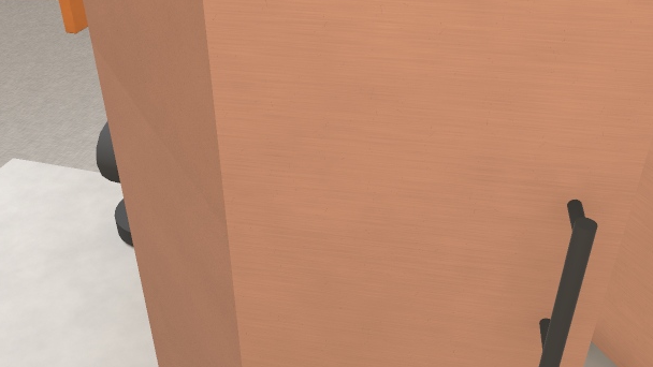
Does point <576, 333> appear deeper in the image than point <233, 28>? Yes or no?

yes

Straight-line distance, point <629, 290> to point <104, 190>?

31.5 in

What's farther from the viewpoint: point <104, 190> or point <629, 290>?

point <104, 190>

